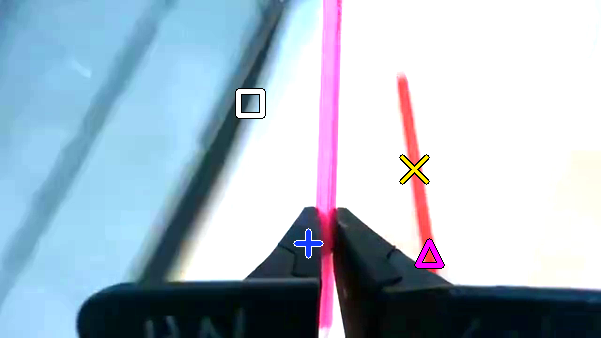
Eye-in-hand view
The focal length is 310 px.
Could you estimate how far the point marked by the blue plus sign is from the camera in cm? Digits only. 7.6
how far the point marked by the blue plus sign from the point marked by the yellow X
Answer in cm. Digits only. 15.5
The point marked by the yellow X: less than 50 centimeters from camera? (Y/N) Y
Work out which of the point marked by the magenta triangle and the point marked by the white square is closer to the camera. point marked by the magenta triangle
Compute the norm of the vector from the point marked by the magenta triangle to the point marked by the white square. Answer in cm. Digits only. 17.5
